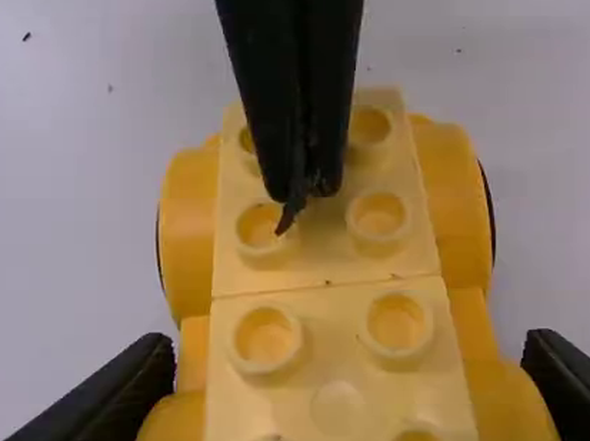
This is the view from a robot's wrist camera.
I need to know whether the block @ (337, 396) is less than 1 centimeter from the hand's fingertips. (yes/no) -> no
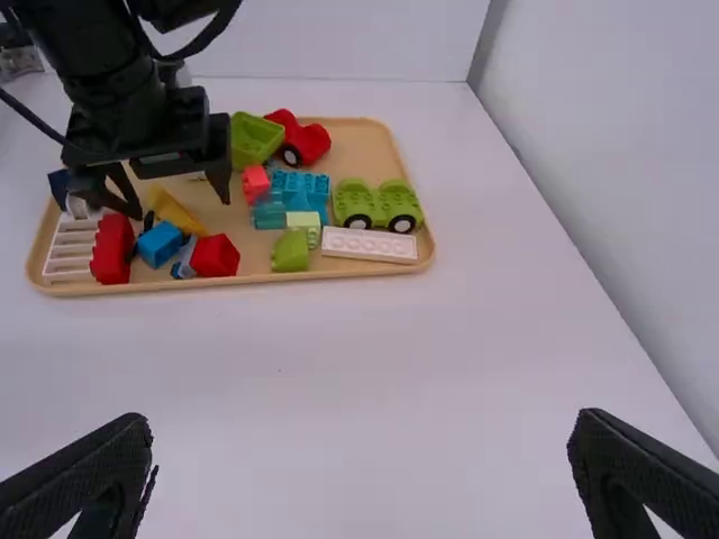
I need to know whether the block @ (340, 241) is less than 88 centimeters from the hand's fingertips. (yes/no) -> yes
